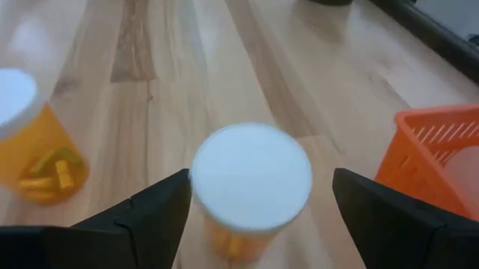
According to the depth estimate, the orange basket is 6 inches from the camera.
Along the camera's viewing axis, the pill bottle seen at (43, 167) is 5 inches out.
